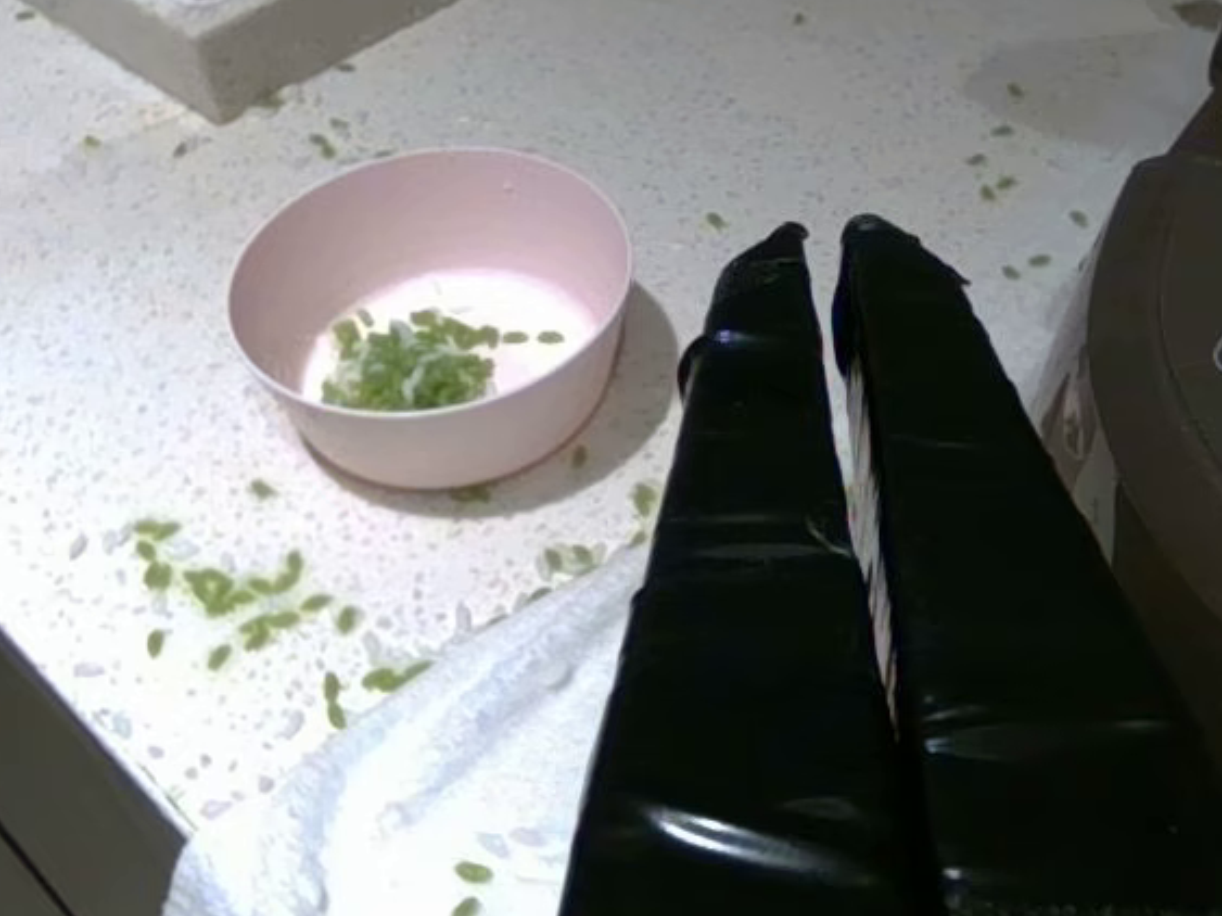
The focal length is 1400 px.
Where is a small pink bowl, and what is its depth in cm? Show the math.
Pixel: (474, 235)
Opposite edges: (231, 319), (619, 319)
Size in the image = 619 - 231 = 388 px
True size: about 11.5 cm
Depth = focal length * true size / size in the image = 1400 * 11.5 / 388 = 41.5 cm
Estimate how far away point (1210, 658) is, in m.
0.160
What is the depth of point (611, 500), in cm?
40.0
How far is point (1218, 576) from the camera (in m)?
0.158
